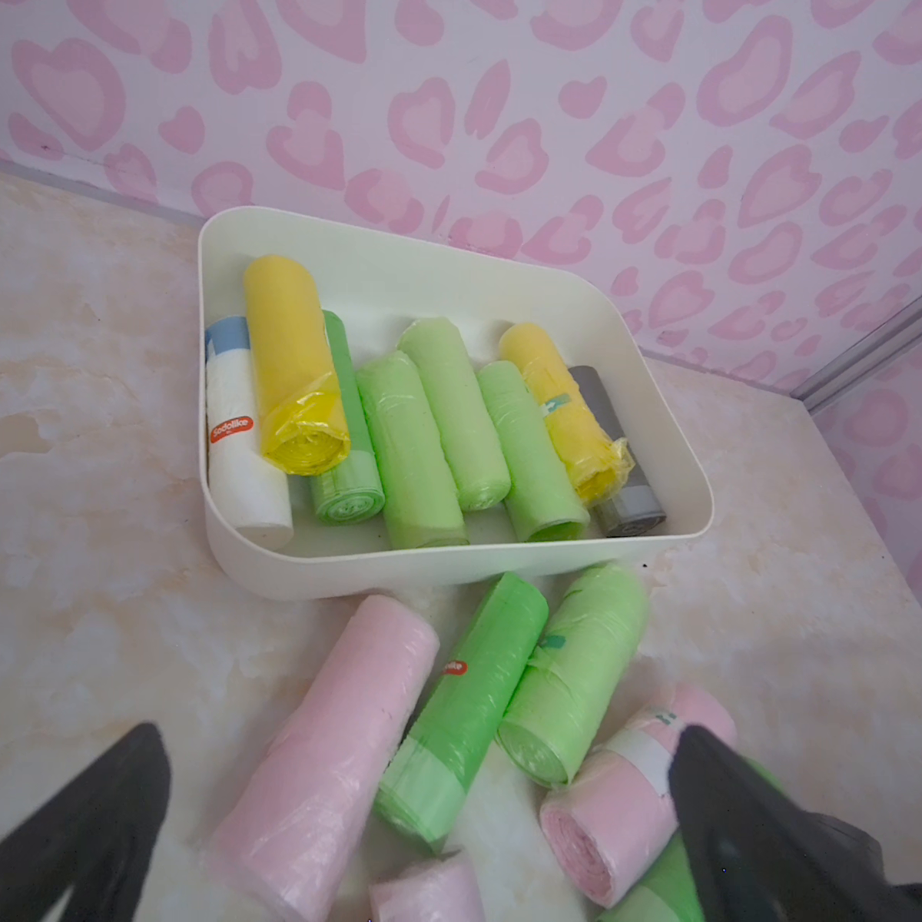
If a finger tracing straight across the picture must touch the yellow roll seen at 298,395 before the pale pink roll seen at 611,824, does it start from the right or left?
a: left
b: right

a

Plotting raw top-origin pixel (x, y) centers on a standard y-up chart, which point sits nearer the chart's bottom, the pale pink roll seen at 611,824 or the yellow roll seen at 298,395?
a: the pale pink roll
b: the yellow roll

b

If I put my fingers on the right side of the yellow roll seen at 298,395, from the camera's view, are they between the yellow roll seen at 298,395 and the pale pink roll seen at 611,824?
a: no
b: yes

b

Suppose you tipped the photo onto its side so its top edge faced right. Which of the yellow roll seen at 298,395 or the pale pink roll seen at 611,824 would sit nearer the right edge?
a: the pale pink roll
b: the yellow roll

b

